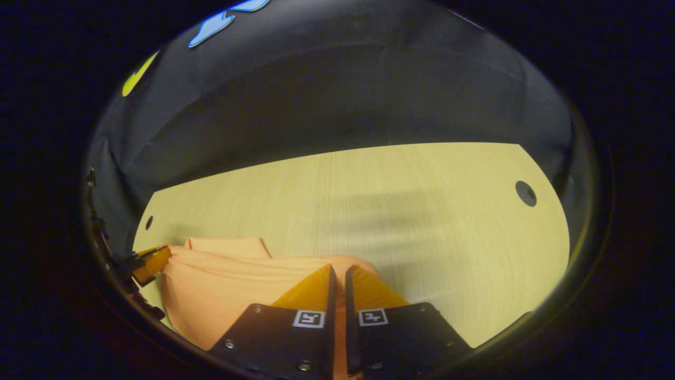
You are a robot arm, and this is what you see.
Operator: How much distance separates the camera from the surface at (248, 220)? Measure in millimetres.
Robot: 246 millimetres
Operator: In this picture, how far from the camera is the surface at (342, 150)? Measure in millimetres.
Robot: 318 millimetres
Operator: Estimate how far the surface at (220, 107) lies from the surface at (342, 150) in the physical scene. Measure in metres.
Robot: 0.268 metres
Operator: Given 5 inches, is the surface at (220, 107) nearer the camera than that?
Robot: no
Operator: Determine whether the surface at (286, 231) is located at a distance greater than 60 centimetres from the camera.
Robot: no
